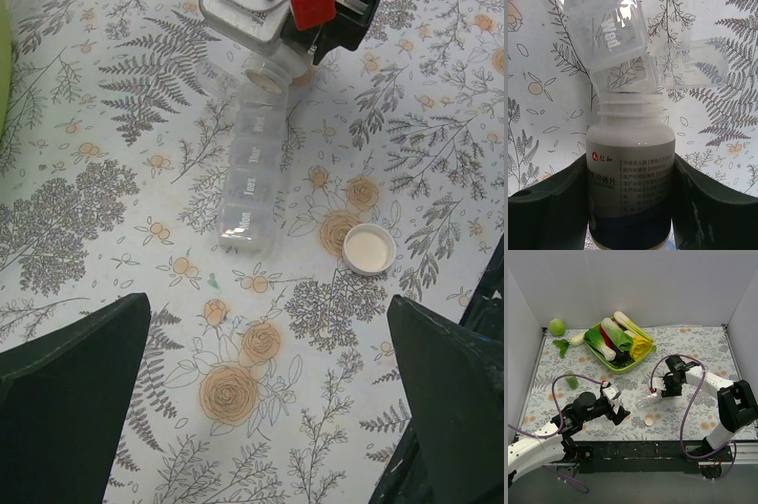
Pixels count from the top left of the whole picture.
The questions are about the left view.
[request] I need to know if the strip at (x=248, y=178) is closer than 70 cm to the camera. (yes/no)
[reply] yes
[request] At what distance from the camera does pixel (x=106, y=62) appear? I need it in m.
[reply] 0.377 m
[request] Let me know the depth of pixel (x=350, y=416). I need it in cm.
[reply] 27.4 cm
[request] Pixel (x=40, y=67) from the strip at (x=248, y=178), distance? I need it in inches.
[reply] 8.8 in
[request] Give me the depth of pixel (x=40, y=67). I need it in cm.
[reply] 37.4 cm
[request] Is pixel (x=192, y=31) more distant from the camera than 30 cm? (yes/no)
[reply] yes
